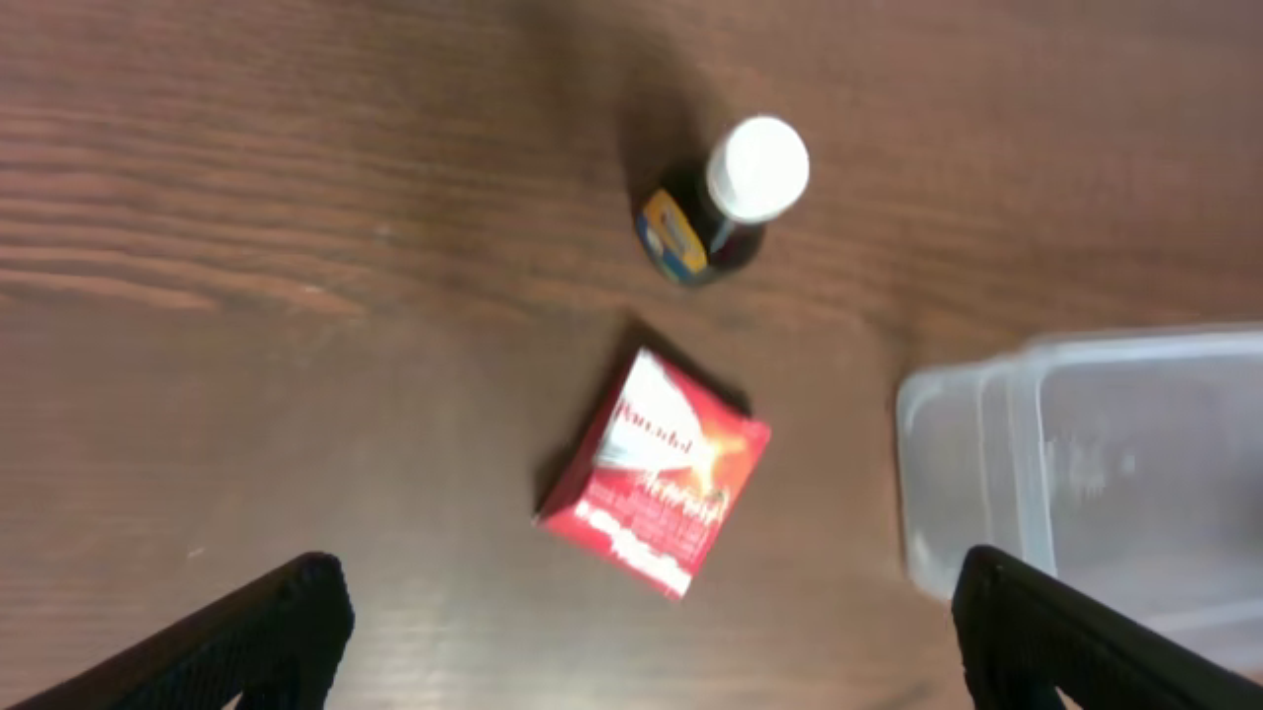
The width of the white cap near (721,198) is 3.4 cm.
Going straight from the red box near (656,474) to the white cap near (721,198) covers 11.7 cm.
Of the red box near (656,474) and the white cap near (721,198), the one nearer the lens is the white cap.
